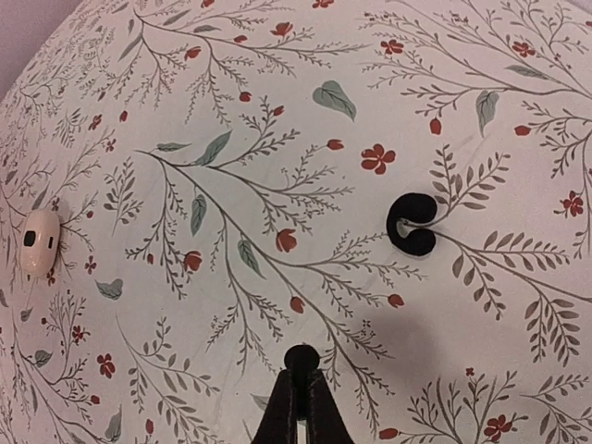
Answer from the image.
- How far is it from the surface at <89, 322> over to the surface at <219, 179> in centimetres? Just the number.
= 13.0
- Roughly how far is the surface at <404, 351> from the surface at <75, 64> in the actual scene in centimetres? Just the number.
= 43.4
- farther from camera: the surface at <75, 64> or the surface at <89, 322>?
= surface at <75, 64>
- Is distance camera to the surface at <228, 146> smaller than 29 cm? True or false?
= true
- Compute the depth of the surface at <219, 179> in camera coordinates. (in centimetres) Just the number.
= 17.2
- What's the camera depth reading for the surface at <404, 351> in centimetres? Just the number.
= 12.2
